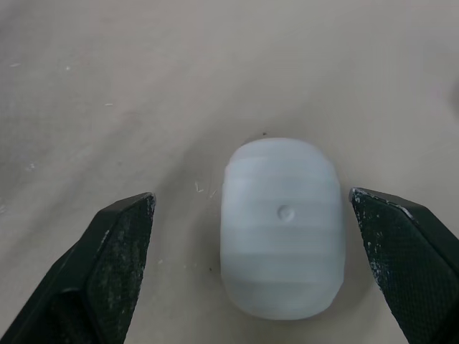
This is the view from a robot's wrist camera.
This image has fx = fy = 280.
If you measured the white lid near (282, 229) with a tape, what would you get along its longest side in centimeters? No need to be exact.
Answer:
6 centimetres.
Do you know how wide the white lid near (282, 229) is in centimeters? No need to be exact.
Answer:
4 centimetres.
distance camera the white lid near (282, 229)
In centimeters, please. No need to be exact.
Answer:
8 centimetres.
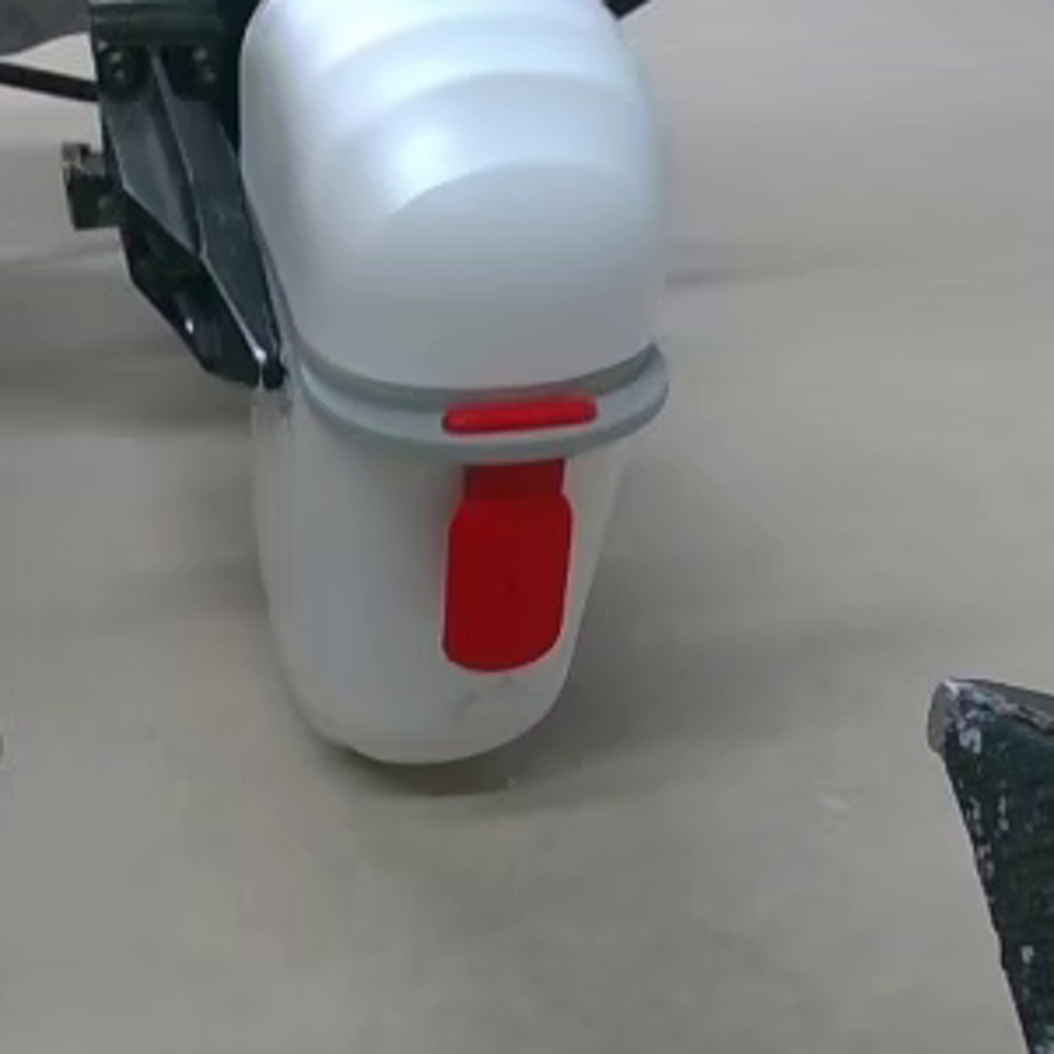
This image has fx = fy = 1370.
distance camera the red latch near (516, 558)
In centimeters, please. No need to be exact.
Answer:
16 centimetres.
